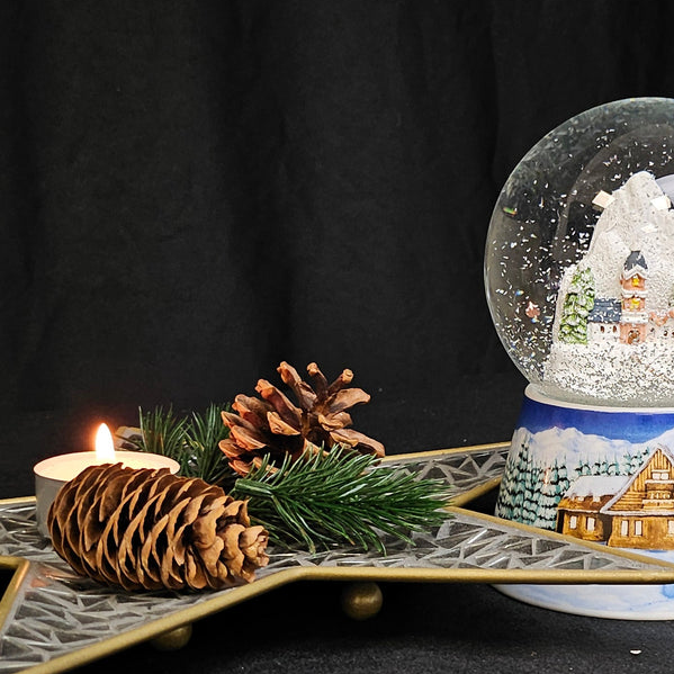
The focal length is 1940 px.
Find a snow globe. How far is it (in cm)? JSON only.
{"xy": [652, 350], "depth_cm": 55.6}
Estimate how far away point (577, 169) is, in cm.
57.0
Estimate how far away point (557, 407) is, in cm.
55.9
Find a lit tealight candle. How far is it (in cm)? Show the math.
Pixel: (81, 461)
Edge pixels: (36, 488), (173, 459)
Size in pixels = √((173 − 36)² + (488 − 459)²) = 140 px
Real size ≈ 3.8 cm
Distance = focal length × real size ÷ size in pixels = 1940 × 3.8 ÷ 140 = 52.7 cm
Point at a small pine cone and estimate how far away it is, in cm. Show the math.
Pixel: (154, 530)
Edge pixels: (48, 512), (264, 550)
Size in pixels = √((264 − 48)² + (550 − 512)²) = 219 px
Real size ≈ 5.5 cm
Distance = focal length × real size ÷ size in pixels = 1940 × 5.5 ÷ 219 = 48.7 cm
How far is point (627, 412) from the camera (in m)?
0.55
